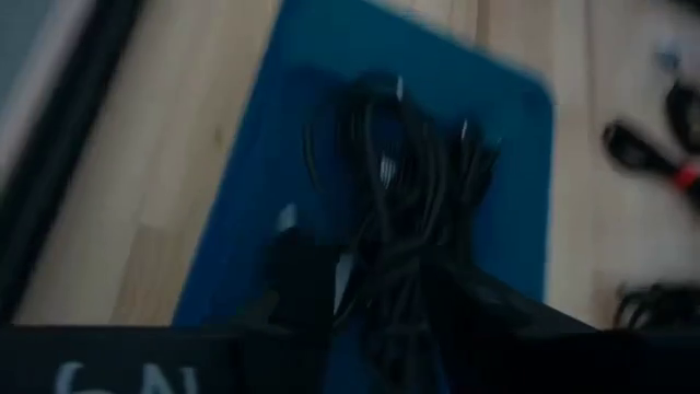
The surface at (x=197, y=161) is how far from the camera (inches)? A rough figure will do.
8 in

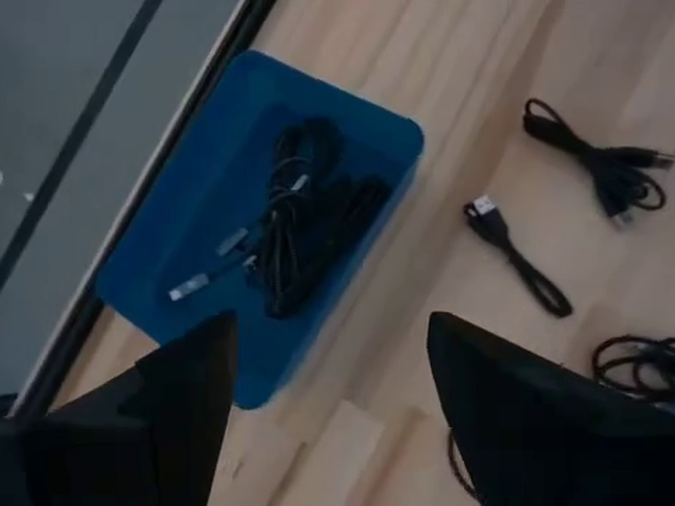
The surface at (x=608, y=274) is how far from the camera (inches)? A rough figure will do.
15 in

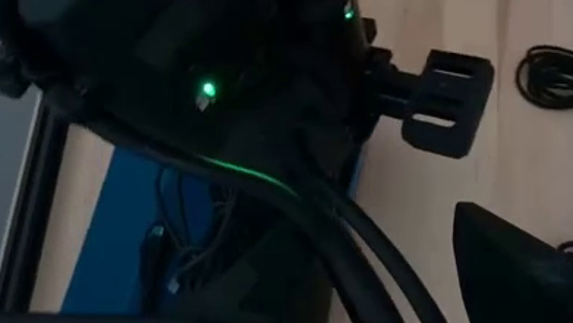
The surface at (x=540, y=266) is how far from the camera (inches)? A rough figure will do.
3 in

